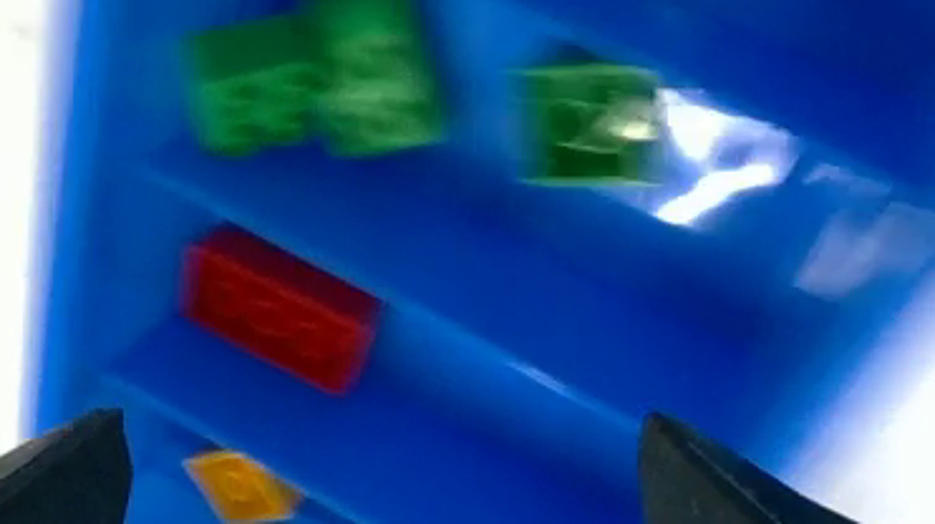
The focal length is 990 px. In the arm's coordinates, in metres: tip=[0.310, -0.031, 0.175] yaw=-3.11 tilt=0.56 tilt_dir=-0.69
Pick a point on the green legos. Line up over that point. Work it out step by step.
Green legos: at (316, 79)
Going straight down, the gripper lands at: (621, 152)
Offset right in the picture ≈ -0.086 m
Offset up in the picture ≈ 0.010 m
Picture right, in the arm's axes = (cos(yaw), sin(yaw)) = (cos(-3.11), sin(-3.11)) = (-1.000, -0.032)
Picture up, in the arm's axes = (-sin(yaw), cos(yaw)) = (0.032, -1.000)
Move = offset right × picture right + offset up × picture up = -0.086 × (-1.000, -0.032) + 0.010 × (0.032, -1.000) = (0.086, -0.007) m
New position = tip + move = (0.310, -0.031) + (0.086, -0.007) = (0.396, -0.038) m
Length of the move = √(0.086² + (-0.007)²) = 0.086 m
Already lined up (within 0.02 m)? 0.086 ≥ 0.02, so no
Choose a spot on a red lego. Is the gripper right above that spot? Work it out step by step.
Red lego: at (275, 306)
Going straight down, the gripper lands at: (621, 152)
Offset right in the picture ≈ -0.107 m
Offset up in the picture ≈ -0.069 m
Picture right, in the arm's axes = (cos(yaw), sin(yaw)) = (cos(-3.11), sin(-3.11)) = (-1.000, -0.032)
Picture up, in the arm's axes = (-sin(yaw), cos(yaw)) = (0.032, -1.000)
Move = offset right × picture right + offset up × picture up = -0.107 × (-1.000, -0.032) + (-0.069) × (0.032, -1.000) = (0.105, 0.072) m
New position = tip + move = (0.310, -0.031) + (0.105, 0.072) = (0.415, 0.041) m
Length of the move = √(0.105² + 0.072²) = 0.127 m
Lined up (within 0.02 m)? 0.127 ≥ 0.02, so no
